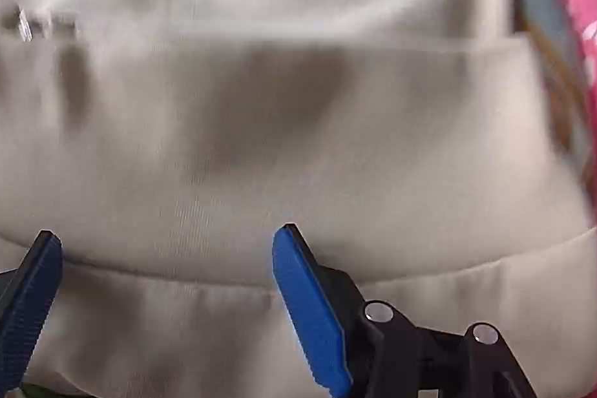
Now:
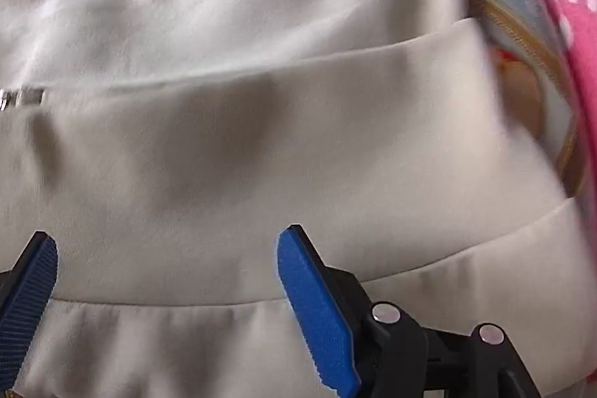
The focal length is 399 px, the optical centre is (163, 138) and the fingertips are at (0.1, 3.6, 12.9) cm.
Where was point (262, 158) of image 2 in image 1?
[311, 133]
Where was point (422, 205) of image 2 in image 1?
[464, 209]
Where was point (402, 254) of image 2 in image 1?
[443, 255]
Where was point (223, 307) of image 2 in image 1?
[259, 289]
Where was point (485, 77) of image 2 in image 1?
[535, 95]
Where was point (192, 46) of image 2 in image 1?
[241, 4]
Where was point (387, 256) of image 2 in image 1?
[430, 254]
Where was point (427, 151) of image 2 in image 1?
[473, 156]
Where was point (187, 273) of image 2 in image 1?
[223, 245]
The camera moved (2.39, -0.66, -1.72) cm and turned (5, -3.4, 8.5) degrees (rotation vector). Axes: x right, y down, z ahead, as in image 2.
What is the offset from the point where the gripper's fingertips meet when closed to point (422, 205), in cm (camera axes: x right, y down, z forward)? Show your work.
Same point in image 1: (464, 209)
Lens distortion: too large to triangulate
Depth by eye ≈ 11.7 cm
Right of the camera ≈ 9.1 cm
Down from the camera ≈ 2.3 cm
Offset = (right, down, depth) - fingertips = (9.1, 2.3, 11.7) - (0.1, 3.6, 12.9) = (9.0, -1.3, -1.2) cm
If I closed now, would that point be between the fingertips? no
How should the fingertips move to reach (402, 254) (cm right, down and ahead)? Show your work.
Same point in image 1: (443, 255)
Lens distortion: too large to triangulate
Depth by eye ≈ 11.3 cm
Right of the camera ≈ 8.1 cm
Down from the camera ≈ 3.9 cm
Offset = (right, down, depth) - fingertips = (8.1, 3.9, 11.3) - (0.1, 3.6, 12.9) = (8.0, 0.3, -1.6) cm
If I closed now, would that point be between the fingertips? no
